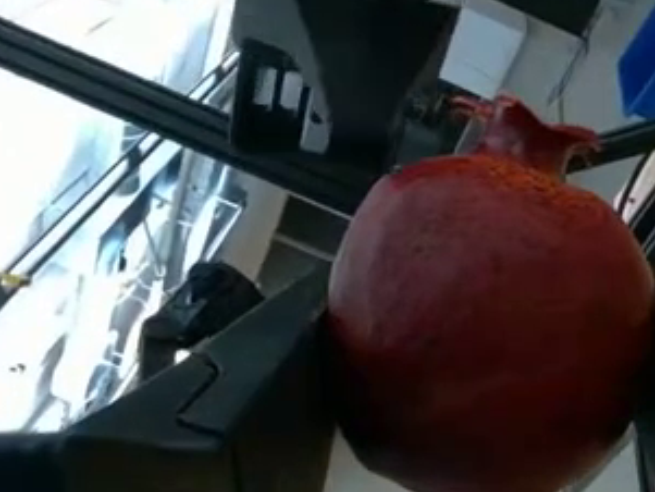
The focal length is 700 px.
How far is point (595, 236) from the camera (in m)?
0.084
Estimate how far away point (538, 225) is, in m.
0.083
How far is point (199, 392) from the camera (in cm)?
6.5
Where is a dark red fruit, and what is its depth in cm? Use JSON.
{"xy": [495, 334], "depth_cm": 7.7}
